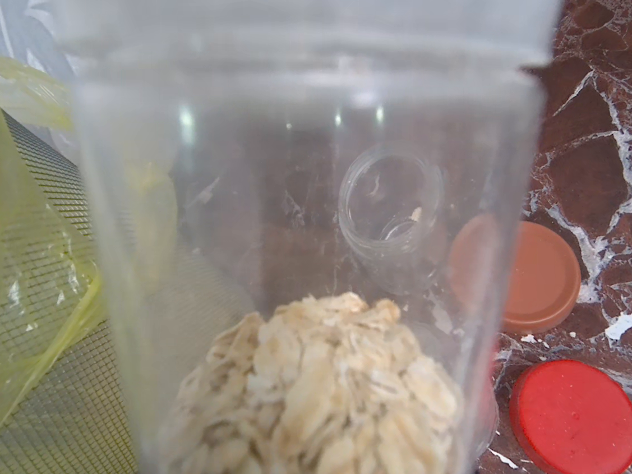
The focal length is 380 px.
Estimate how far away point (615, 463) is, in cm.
22.1
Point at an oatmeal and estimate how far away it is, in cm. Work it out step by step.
Position in the image: (320, 414)
Endpoints: (165, 427), (458, 427)
Span in the image = 458 - 165 = 293 px
Physical span ≈ 4.7 cm
Distance from the camera = focal length × physical span / span in the image = 380 × 4.7 / 293 = 6.1 cm
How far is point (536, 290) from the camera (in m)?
0.29
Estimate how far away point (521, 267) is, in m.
0.30
